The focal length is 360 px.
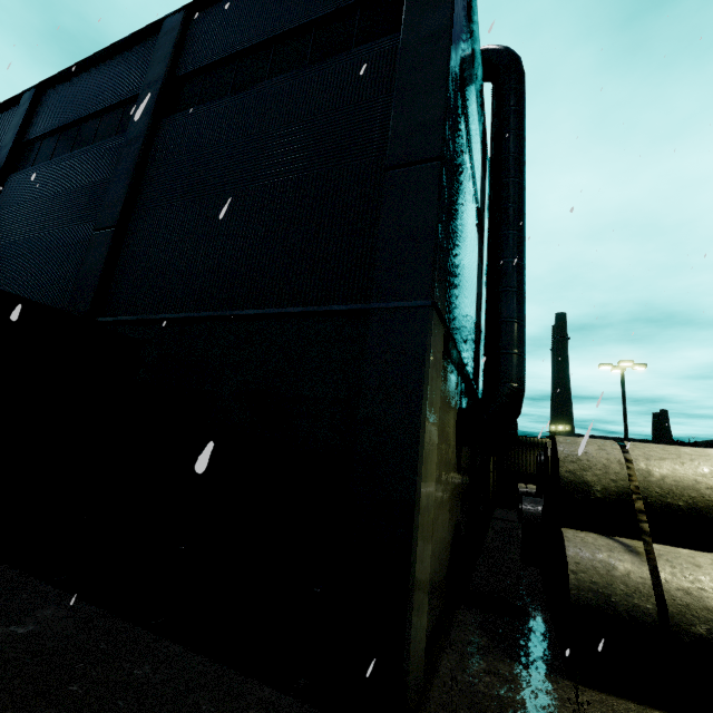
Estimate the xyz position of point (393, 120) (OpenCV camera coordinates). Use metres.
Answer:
(0.66, -4.15, 6.28)

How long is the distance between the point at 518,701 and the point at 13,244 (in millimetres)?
16736

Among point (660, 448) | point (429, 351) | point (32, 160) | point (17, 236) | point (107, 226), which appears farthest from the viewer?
point (32, 160)

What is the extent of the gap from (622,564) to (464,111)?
11.3 metres

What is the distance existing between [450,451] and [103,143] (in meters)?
13.4

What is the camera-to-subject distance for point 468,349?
1101 cm

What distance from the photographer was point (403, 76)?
255 inches

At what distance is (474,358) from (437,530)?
7.22 metres

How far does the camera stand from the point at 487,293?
375 inches

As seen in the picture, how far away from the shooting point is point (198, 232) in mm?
7887

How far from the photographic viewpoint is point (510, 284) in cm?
912

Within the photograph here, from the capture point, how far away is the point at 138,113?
95.5 inches

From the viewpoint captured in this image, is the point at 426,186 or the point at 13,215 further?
the point at 13,215

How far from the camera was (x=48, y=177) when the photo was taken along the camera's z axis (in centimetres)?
1170

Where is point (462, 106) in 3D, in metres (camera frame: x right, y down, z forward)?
(2.98, -7.01, 9.99)

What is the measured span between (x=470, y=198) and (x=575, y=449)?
792 cm

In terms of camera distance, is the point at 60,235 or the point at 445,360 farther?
the point at 60,235

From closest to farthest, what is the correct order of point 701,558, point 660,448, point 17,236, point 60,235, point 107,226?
1. point 701,558
2. point 660,448
3. point 107,226
4. point 60,235
5. point 17,236

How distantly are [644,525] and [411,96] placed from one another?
8310mm

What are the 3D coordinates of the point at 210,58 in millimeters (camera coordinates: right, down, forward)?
(-4007, -8150, 9750)

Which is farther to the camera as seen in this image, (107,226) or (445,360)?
(107,226)

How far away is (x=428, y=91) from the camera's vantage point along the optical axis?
20.2ft

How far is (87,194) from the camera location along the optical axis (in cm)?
1035
